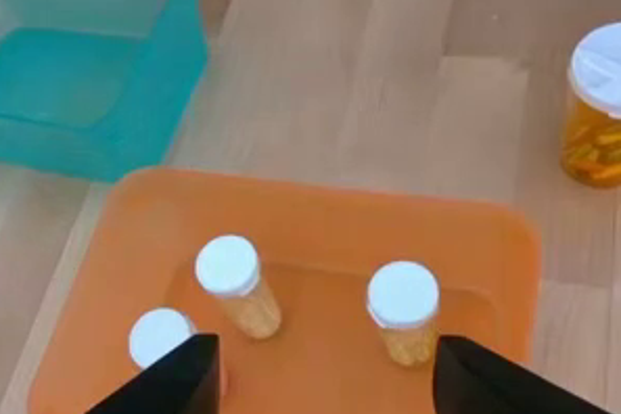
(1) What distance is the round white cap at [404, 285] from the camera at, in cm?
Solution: 25.9 cm
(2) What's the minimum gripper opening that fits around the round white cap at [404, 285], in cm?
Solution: 2.6 cm
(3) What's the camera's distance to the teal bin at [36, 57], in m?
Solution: 0.467 m
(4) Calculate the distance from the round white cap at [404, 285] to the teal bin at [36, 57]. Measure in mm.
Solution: 332 mm
